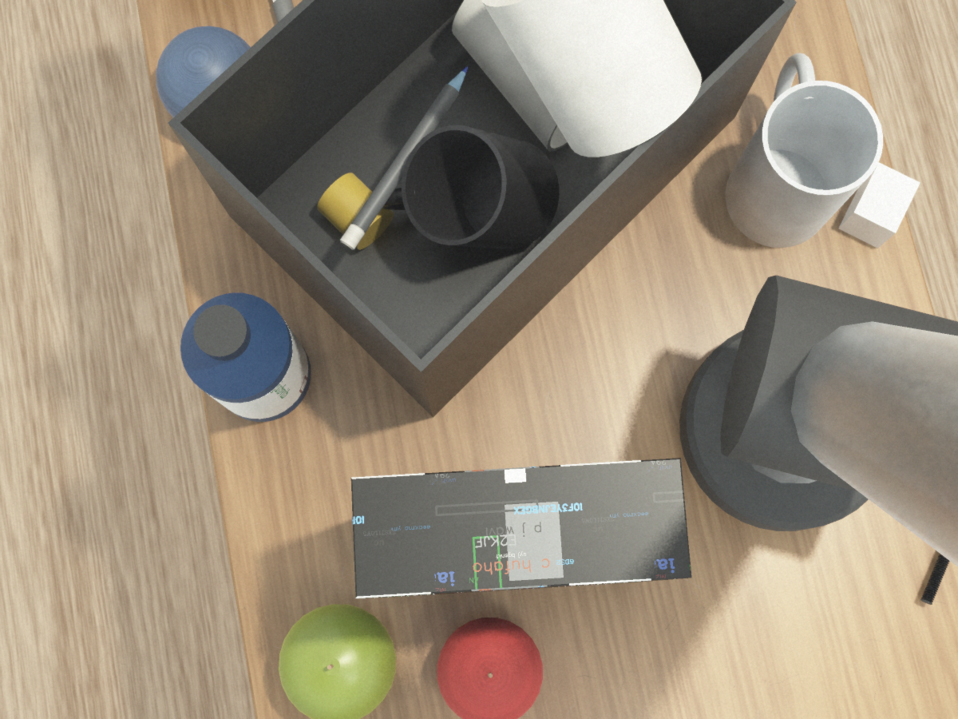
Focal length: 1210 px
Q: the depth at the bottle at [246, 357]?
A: Roughly 70.2 cm.
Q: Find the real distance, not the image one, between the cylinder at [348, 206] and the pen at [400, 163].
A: Roughly 5.5 cm.
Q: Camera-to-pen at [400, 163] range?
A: Roughly 76.9 cm.
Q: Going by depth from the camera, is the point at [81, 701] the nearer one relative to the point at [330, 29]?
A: No.
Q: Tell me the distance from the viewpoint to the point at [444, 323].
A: Roughly 82.3 cm.
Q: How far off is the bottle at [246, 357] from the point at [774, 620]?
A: Roughly 37.9 cm.
